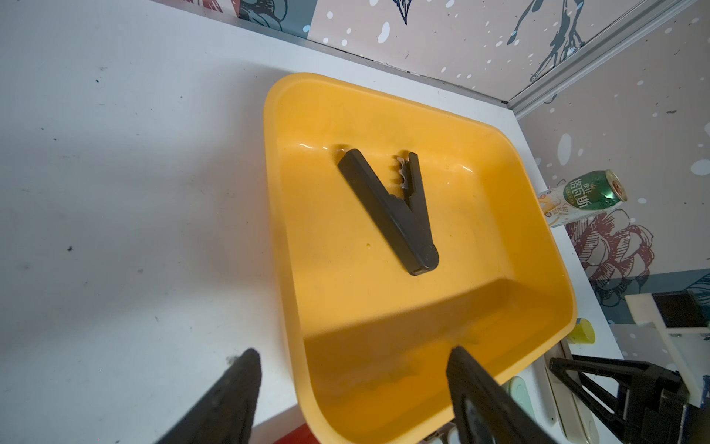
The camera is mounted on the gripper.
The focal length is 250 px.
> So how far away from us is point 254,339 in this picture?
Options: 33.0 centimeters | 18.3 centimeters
18.3 centimeters
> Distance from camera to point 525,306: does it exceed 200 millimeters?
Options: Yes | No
Yes
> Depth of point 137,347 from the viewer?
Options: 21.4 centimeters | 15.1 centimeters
15.1 centimeters
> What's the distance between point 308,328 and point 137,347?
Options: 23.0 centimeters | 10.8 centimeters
10.8 centimeters
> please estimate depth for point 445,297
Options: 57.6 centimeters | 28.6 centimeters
28.6 centimeters
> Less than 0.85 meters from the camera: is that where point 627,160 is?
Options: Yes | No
Yes
